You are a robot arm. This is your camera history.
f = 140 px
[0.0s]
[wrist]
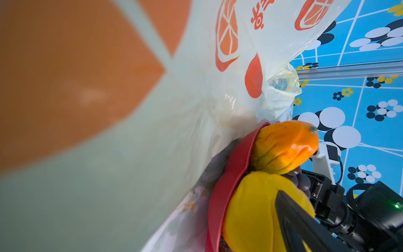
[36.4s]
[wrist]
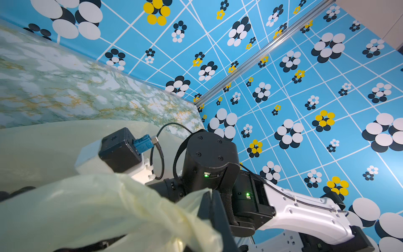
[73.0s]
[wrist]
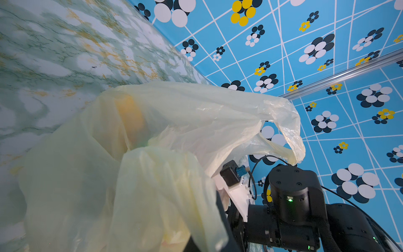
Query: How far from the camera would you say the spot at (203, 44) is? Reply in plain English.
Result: Estimated at 57.9 cm.
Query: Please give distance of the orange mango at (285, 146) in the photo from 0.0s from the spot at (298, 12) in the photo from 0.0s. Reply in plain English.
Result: I get 12.5 cm.
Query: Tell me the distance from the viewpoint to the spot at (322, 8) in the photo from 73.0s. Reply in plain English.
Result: Maybe 49.2 cm.
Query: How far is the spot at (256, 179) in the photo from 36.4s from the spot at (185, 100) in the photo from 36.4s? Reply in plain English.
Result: It's about 78.5 cm.
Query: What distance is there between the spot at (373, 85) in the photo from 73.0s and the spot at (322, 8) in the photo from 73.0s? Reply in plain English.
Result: Roughly 46.3 cm.
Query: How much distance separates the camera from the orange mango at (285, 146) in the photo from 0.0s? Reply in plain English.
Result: That's 13.0 cm.
